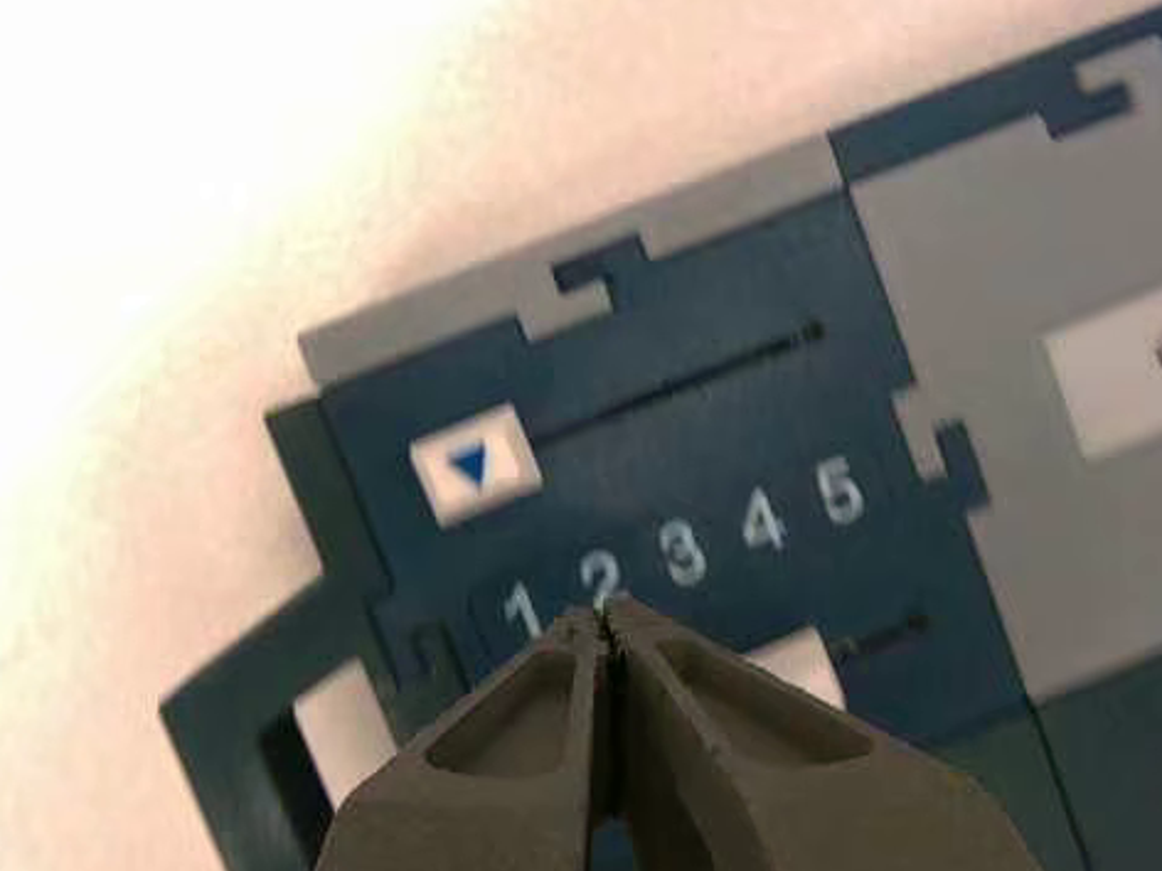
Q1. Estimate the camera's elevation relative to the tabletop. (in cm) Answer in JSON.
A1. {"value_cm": 27.4}

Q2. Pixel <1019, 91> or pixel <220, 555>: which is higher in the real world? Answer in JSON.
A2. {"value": "pixel <1019, 91>"}

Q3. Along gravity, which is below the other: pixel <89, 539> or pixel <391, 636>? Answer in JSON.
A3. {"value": "pixel <89, 539>"}

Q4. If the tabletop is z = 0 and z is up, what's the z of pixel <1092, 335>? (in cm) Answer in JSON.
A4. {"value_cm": 8.7}

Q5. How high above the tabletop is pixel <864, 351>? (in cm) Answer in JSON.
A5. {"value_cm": 8.7}

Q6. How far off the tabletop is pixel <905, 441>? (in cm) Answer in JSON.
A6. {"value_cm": 8.7}

